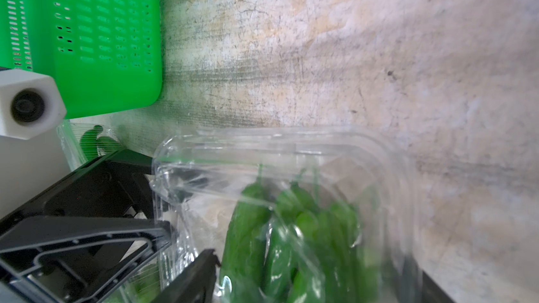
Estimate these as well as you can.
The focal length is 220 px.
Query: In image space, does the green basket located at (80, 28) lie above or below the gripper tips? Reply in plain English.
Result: The green basket located at (80, 28) appears above the gripper tips in the frame.
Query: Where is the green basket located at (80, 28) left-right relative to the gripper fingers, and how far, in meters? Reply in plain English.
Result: Lining my fingers up with the green basket takes a sideways move of 0.168 meters to the left.
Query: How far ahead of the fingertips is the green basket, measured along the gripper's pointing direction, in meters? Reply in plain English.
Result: The gripper's remaining advance to be level with the green basket is 0.117 meters.
